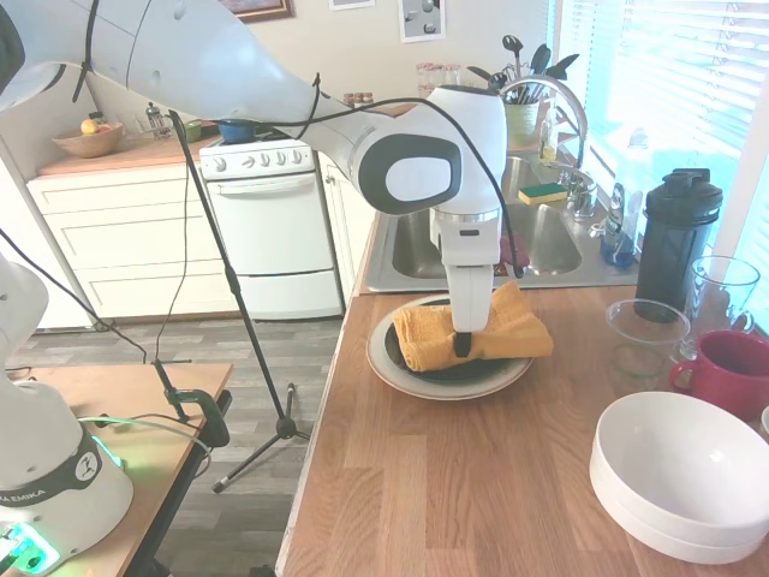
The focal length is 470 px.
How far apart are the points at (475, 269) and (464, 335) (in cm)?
15.2
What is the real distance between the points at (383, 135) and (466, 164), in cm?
9.5
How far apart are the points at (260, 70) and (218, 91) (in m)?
0.062
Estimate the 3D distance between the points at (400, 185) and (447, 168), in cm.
5.2
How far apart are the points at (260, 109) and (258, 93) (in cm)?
2.7
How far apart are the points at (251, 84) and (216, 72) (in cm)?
5.3
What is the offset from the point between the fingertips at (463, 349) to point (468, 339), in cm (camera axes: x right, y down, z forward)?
0.3, -1.6, -2.2
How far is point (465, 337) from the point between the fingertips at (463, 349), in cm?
3.2
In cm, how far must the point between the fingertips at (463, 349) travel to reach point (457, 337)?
3.3
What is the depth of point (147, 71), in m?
0.386
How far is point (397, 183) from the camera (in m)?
0.481
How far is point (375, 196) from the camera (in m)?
0.491
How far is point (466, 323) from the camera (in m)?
0.533
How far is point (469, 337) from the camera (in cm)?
64.6
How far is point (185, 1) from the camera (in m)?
0.377
